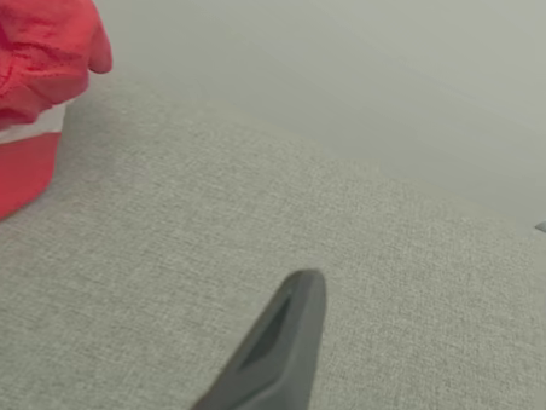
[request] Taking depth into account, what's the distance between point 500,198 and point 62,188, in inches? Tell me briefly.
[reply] Roughly 21.4 in in a straight line.
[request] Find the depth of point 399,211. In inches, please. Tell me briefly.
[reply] Looks like 15.1 in.
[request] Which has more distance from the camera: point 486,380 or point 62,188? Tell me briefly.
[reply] The more distant is point 62,188.
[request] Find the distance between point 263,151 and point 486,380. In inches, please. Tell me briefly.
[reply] Somewhere around 8.4 in.
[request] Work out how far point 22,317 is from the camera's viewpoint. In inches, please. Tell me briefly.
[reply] Approximately 10.0 in.
